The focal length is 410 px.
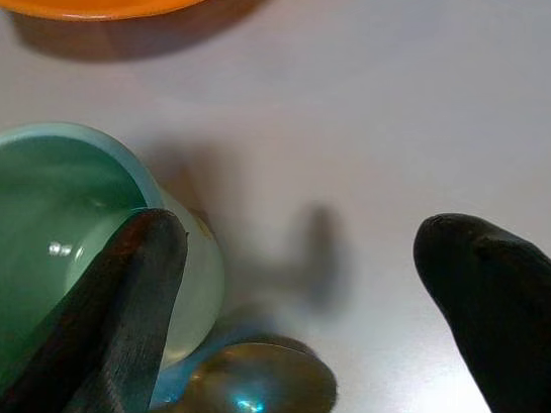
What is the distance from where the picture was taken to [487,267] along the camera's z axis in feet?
0.243

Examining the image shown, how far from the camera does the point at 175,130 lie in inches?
7.86

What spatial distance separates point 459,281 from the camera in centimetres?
8.4

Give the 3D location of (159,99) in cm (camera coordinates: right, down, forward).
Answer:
(-5.9, -5.4, 20.4)

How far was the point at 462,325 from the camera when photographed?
0.285ft

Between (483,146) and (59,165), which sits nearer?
(59,165)

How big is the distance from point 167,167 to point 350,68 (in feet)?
0.330

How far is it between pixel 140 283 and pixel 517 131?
17.6 cm

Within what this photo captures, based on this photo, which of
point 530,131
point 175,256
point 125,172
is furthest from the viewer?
point 530,131

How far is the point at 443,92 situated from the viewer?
188 millimetres

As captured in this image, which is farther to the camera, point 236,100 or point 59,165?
point 236,100

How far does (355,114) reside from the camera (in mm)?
191

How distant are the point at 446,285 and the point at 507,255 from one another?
0.066 feet

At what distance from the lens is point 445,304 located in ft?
0.304

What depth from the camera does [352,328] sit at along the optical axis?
6.74 inches

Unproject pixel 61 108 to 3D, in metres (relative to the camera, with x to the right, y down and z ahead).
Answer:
(-0.111, -0.051, 0.209)

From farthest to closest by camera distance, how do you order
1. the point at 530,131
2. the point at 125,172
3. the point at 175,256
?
1. the point at 530,131
2. the point at 125,172
3. the point at 175,256

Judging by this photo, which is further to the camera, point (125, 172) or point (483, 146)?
point (483, 146)

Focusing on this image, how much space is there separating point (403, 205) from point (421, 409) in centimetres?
8.2

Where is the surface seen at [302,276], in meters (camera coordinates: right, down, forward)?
(0.012, 0.030, 0.179)

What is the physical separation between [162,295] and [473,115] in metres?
0.162

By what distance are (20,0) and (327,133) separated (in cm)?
15.2

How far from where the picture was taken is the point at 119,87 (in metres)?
0.208
